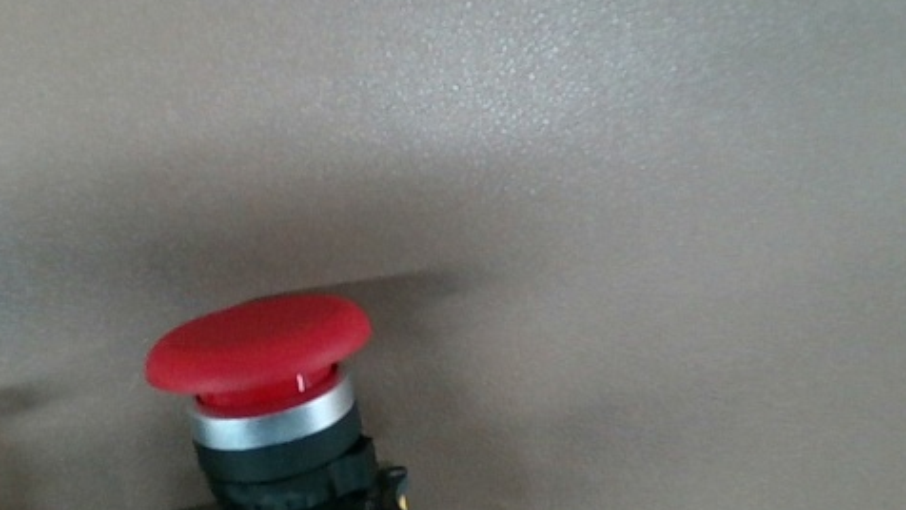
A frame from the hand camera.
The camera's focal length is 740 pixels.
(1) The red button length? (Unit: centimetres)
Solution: About 3.7 centimetres.
